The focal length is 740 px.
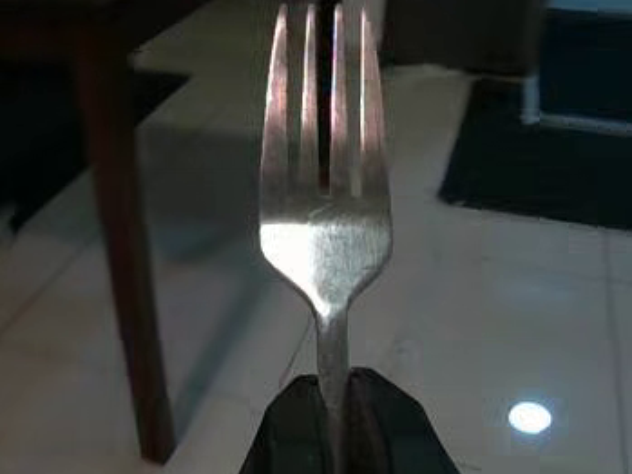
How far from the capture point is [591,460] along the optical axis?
109.1cm

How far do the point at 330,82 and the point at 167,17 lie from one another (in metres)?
0.78

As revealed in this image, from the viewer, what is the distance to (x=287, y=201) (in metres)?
0.12

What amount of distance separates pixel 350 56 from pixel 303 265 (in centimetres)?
4.6

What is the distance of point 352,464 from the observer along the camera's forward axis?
86 mm

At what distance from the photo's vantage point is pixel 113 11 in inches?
29.62

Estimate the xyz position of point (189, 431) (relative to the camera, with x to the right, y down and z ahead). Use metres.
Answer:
(-0.201, 0.308, 1.139)

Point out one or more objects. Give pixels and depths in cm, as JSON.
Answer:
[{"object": "fork", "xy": [326, 232], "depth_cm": 12.0}]

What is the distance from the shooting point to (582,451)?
1.11 m

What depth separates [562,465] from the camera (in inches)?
42.64

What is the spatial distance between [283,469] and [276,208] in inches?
2.14

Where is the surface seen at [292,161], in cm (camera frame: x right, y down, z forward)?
(-0.4, -1.3, 12.9)

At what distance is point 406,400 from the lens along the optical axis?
9.4 centimetres

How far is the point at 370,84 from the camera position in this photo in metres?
0.14
